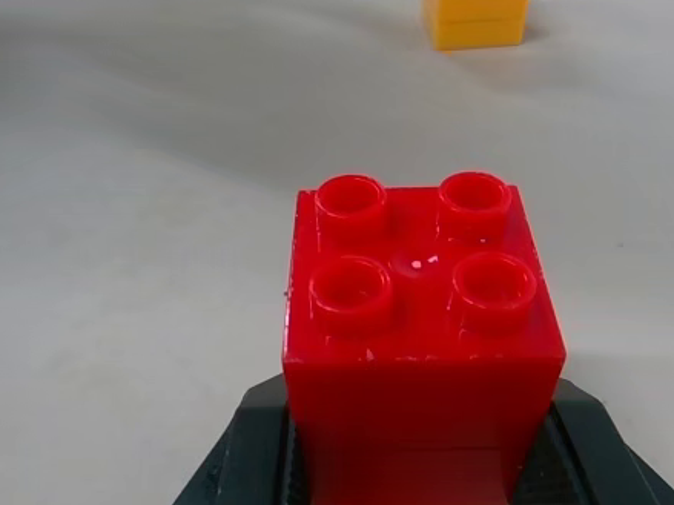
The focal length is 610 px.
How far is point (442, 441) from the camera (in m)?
0.078
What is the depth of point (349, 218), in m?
0.079
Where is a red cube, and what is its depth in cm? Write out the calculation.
Position in the image: (422, 358)
Edge pixels: (284, 345), (560, 338)
Apparent span = sqrt((560 - 284)^2 + (345 - 338)^2) = 276 px
Actual span ≈ 3.1 cm
Distance = focal length * actual span / apparent span = 610 * 3.1 / 276 = 6.9 cm
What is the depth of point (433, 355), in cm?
6.8
